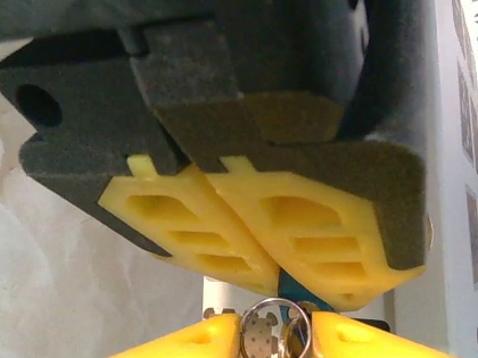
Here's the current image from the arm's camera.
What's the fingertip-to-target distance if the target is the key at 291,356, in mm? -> 6 mm away.
